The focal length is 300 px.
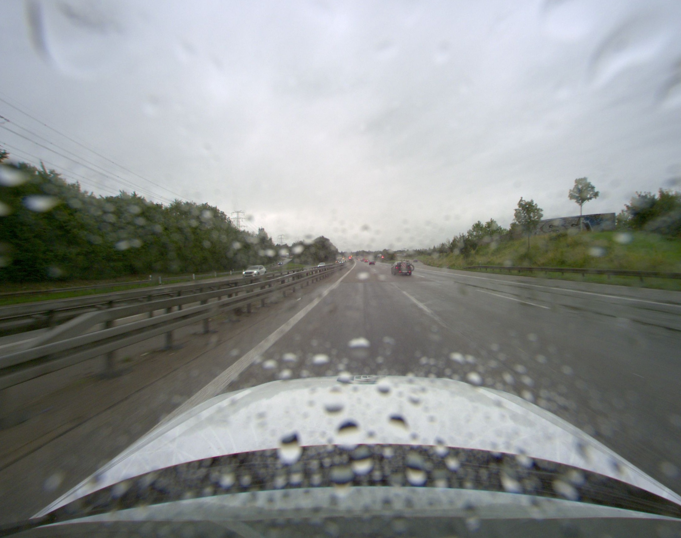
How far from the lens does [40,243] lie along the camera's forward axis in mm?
27489

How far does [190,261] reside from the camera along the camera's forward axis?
5835 centimetres

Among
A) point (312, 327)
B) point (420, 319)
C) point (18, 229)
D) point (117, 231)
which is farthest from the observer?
point (117, 231)

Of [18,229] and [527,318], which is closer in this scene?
[527,318]

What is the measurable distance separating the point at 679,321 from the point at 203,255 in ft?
225

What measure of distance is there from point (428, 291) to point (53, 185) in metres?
39.8

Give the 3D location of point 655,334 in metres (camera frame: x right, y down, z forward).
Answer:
(5.88, 1.20, 5.28)

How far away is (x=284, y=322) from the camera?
7549 mm

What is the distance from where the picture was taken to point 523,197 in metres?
29.4

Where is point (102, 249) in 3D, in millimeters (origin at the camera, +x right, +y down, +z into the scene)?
(-25569, -2078, 33955)

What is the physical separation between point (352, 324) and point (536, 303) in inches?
249

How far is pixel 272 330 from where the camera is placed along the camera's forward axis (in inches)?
265

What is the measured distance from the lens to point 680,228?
25614 mm

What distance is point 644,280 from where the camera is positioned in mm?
14312

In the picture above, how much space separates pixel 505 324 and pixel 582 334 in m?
1.36

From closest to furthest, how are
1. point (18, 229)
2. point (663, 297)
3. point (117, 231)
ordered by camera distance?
point (663, 297) < point (18, 229) < point (117, 231)

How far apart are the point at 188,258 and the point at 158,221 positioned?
10182 millimetres

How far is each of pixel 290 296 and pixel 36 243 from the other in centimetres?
2777

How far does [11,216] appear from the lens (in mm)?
23944

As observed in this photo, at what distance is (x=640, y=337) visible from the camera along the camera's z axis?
5.16 m

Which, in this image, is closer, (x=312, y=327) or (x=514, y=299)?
(x=312, y=327)

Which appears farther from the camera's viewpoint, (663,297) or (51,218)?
(51,218)

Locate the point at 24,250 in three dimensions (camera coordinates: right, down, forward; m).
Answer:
(-26.32, -1.55, 26.67)
